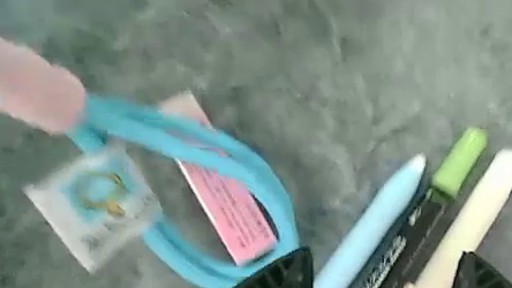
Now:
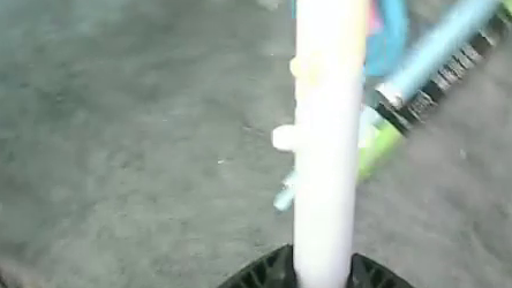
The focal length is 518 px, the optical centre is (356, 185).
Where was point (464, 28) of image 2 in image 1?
[387, 218]
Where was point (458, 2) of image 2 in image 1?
[375, 185]
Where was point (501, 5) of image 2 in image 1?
[428, 181]
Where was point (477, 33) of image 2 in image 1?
[406, 220]
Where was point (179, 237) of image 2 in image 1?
out of view
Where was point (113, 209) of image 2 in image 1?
out of view
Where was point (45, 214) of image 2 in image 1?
out of view
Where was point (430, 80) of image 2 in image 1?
[359, 285]
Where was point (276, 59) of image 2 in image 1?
out of view
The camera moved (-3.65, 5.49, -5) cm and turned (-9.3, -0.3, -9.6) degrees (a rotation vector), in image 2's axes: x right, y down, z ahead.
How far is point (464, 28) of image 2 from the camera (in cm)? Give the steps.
Match in image 1: (387, 218)
Lens distortion: small
With the camera's turn undone = (387, 218) rotated by (9.3, 0.3, 9.6) degrees = (391, 139)
Shift in y = 139 - 28 = 111 px
Pixels from centre = 139 - 185 = -46 px
Depth = (focal length · move down - pixels from centre · move ahead) / shift = (518 · 5.49 - (-46) · (-5)) / 111 = (2843.82 - 230) / 111 = 2613.82 / 111 = 23.5 cm
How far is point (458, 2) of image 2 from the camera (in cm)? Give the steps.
Match in image 1: (375, 185)
Lens distortion: small
With the camera's turn undone = (375, 185) rotated by (9.3, 0.3, 9.6) degrees = (385, 104)
Shift in y = 104 - 2 = 102 px
Pixels from centre = 104 - 185 = -81 px
Depth = (focal length · move down - pixels from centre · move ahead) / shift = (518 · 5.49 - (-81) · (-5)) / 102 = (2843.82 - 405) / 102 = 2438.82 / 102 = 23.9 cm
